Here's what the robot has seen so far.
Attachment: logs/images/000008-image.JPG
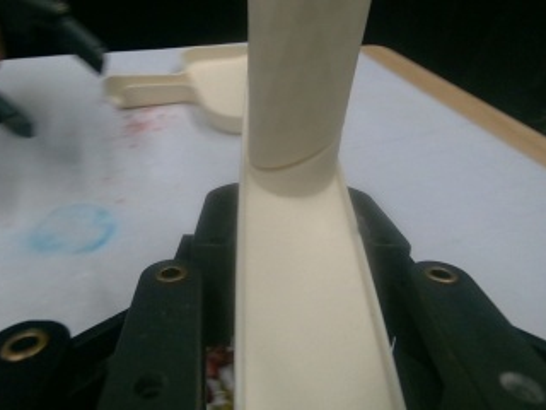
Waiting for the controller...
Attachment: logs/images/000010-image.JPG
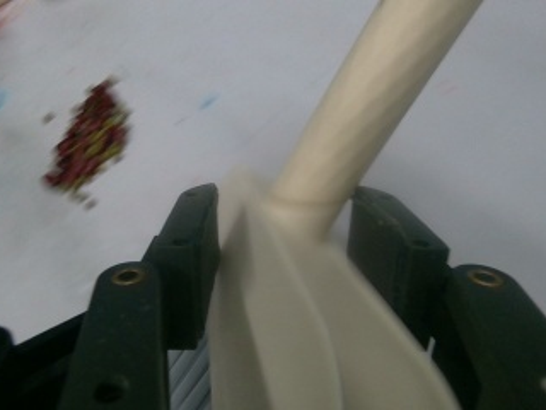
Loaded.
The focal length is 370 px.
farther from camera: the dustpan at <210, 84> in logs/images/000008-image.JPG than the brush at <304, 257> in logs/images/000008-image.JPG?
yes
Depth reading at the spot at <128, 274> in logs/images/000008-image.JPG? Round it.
21 centimetres
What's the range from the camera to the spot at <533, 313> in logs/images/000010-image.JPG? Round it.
6 centimetres
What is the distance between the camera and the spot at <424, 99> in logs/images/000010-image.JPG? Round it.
21 centimetres
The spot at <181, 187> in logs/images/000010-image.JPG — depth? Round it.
21 centimetres
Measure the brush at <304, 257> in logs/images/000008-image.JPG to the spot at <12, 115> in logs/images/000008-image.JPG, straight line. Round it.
22 centimetres
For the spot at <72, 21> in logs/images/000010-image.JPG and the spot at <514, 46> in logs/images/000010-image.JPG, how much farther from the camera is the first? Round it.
12 centimetres
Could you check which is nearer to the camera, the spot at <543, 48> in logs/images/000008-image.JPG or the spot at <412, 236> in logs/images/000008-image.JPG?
the spot at <412, 236> in logs/images/000008-image.JPG
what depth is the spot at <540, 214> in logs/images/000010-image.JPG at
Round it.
16 centimetres
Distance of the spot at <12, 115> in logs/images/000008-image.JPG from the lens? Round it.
21 centimetres
